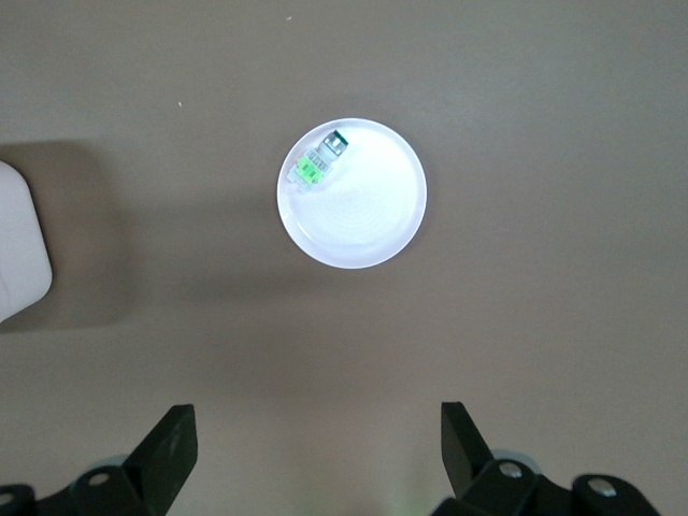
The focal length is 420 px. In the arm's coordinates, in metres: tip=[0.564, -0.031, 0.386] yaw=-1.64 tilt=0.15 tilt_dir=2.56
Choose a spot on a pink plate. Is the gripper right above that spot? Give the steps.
Pink plate: pixel (353, 194)
Where the gripper would land: (357, 232)
Error right in the image: about -0.005 m
Error up in the image: about 0.049 m
Image right, in the arm's axes = (cos(yaw), sin(yaw)) = (cos(-1.64), sin(-1.64)) = (-0.069, -0.998)
Image up, in the arm's axes = (-sin(yaw), cos(yaw)) = (0.998, -0.069)
Move = error right * image right + error up * image up = -0.005 * (-0.069, -0.998) + 0.049 * (0.998, -0.069) = (0.049, 0.002) m
Goal = tip + move = (0.564, -0.031) + (0.049, 0.002) = (0.613, -0.029) m
Distance to move = sqrt(0.049^2 + 0.002^2) = 0.049 m
Lined up (within 0.02 m)? 0.049 >= 0.02, so no
